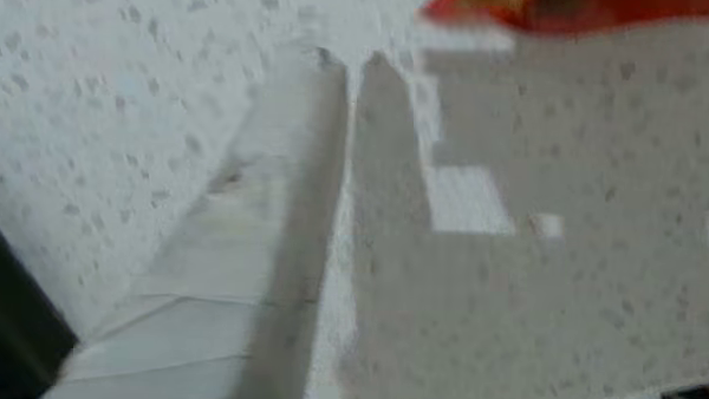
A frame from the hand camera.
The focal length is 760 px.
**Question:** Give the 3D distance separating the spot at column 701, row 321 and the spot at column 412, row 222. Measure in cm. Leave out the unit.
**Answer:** 6.9

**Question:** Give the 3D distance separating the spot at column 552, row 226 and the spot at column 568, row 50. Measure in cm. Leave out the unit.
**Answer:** 4.0

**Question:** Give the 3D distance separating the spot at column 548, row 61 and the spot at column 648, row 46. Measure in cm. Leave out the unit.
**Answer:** 2.0

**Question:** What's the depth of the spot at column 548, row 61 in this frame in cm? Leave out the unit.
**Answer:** 14.6

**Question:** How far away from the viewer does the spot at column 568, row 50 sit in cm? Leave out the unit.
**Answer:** 14.4

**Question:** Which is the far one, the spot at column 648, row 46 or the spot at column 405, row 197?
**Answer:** spot at column 405, row 197

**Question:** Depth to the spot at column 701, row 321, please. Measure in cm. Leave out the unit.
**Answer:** 16.3

